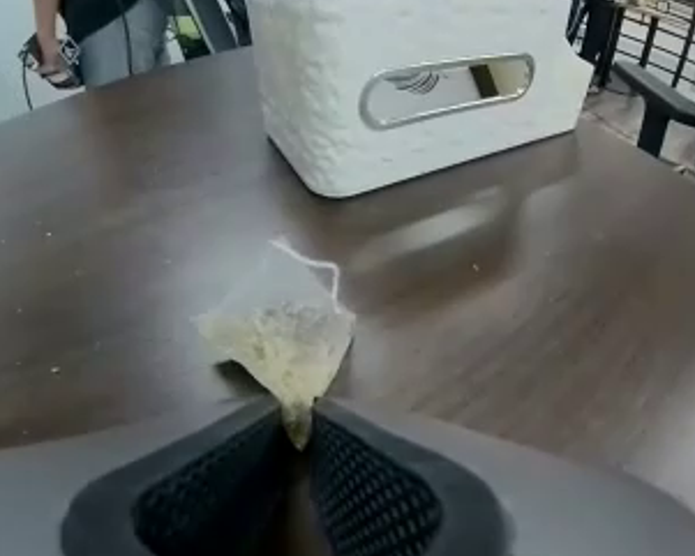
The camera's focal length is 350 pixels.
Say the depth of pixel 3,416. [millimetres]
102 millimetres

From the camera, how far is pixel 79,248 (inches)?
6.5 inches

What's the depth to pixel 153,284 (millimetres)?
151 millimetres

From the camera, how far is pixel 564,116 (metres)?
0.237 metres

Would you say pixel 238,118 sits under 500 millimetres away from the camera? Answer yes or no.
yes

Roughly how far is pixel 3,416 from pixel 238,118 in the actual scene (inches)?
10.4 inches

